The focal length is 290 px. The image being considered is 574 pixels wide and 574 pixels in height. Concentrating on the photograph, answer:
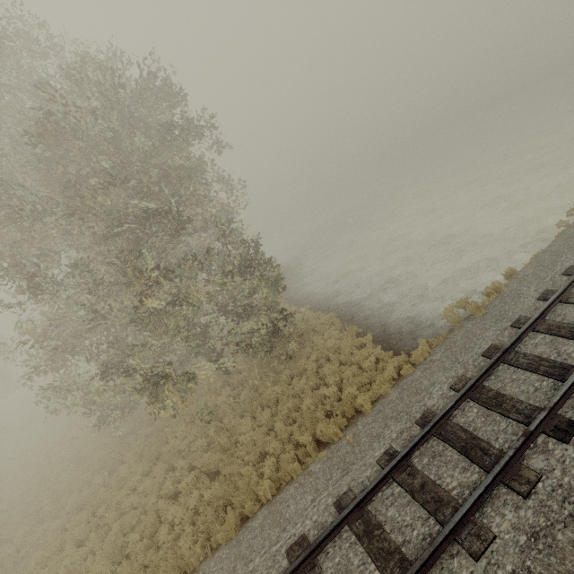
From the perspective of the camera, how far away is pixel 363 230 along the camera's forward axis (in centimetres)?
2889

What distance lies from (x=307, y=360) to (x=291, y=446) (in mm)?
4511

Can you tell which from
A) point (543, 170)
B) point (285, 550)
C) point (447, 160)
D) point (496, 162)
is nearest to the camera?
point (285, 550)

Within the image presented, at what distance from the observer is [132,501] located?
10844 mm

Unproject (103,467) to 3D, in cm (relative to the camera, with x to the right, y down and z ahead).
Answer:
(-859, 846, 1344)

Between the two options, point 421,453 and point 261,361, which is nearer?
point 421,453

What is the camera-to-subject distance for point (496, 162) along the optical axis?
27562 millimetres

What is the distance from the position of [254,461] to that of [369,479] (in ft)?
14.6

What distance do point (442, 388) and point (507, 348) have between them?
78.7 inches

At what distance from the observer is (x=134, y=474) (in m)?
12.4

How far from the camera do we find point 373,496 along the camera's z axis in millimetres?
6352

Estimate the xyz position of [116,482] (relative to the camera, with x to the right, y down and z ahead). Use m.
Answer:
(-7.45, 8.55, 12.52)

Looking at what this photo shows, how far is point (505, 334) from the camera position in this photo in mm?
8352

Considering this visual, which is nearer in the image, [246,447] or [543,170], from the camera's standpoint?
[246,447]

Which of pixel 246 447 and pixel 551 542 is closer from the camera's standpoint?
pixel 551 542

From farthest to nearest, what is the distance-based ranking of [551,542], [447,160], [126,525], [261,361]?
[447,160] > [261,361] > [126,525] > [551,542]

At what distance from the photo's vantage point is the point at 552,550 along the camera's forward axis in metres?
4.55

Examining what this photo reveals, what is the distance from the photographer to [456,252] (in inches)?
632

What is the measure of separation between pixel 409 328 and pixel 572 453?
6.83m

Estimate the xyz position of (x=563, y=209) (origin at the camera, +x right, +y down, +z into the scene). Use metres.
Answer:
(14.22, -3.99, 14.75)
